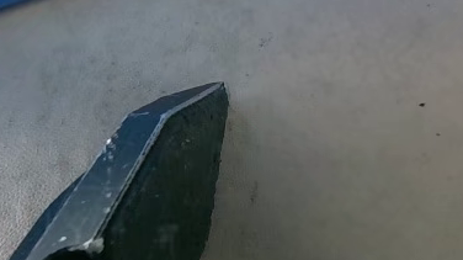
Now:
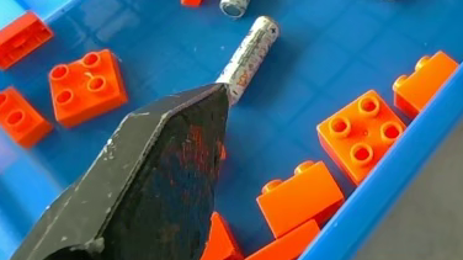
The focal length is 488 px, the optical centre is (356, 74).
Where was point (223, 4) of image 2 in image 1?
out of view
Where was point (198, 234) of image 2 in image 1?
on the gripper
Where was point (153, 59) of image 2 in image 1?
out of view
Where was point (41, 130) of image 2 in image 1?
out of view
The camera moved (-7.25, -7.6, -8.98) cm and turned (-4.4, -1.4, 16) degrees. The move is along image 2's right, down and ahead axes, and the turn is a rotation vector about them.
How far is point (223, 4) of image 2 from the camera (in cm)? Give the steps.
Same point in image 1: out of view, so can't triangulate
Depth by eye ≈ 23.6 cm
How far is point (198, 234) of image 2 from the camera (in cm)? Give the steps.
Same point in image 1: it moves with the camera, so can't triangulate
Depth by eye ≈ 8.1 cm
